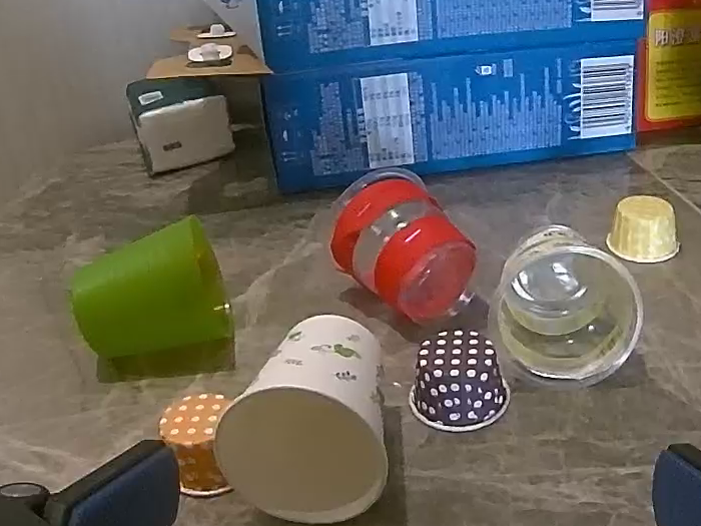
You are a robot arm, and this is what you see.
**Question:** Splitting the image down the middle and listing items per half, on which half's list, right or left, does the green plastic cup not appear?
**Answer:** Right.

**Question:** To protect a centred gripper from the green plastic cup, on which side should a bumper pad go, right or left?
**Answer:** Left.

